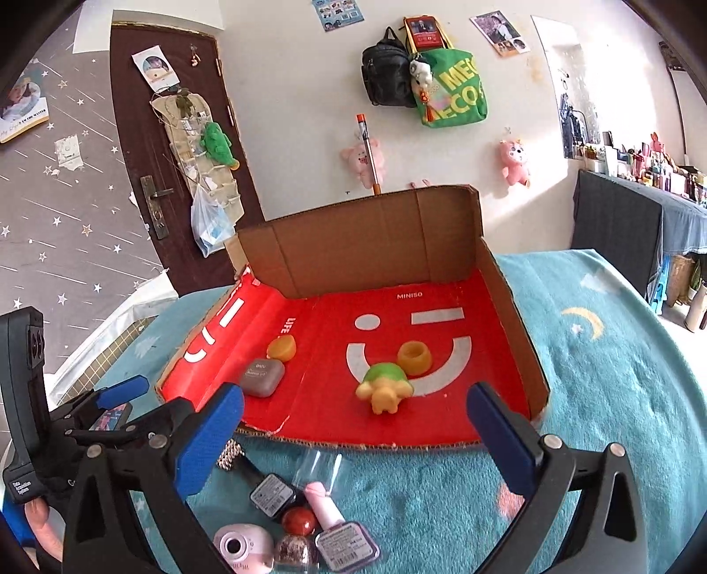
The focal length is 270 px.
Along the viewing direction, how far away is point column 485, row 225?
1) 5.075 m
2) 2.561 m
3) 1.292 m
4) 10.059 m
3
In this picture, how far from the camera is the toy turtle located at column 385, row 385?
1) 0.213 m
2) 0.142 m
1
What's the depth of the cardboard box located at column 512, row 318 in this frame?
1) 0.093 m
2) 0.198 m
2
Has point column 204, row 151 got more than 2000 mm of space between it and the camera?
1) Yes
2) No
2
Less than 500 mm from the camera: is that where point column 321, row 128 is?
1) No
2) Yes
1
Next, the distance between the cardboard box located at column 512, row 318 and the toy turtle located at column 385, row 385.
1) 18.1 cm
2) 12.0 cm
2
